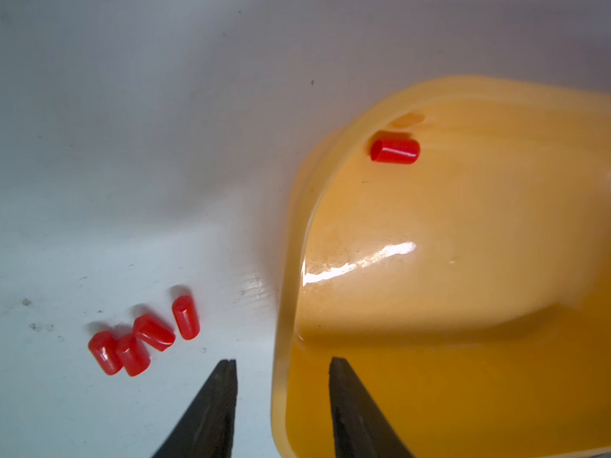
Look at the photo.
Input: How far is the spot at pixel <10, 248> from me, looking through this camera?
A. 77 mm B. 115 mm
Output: B. 115 mm
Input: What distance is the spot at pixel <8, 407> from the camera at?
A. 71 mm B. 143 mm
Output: B. 143 mm
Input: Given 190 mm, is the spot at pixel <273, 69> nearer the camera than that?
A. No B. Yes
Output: B. Yes
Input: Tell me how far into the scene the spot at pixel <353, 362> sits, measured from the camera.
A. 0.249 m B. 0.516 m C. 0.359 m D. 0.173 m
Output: D. 0.173 m
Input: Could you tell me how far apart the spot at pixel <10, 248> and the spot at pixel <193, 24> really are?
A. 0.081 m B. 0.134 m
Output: B. 0.134 m
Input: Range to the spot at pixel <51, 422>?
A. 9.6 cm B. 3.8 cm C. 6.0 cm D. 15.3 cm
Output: D. 15.3 cm
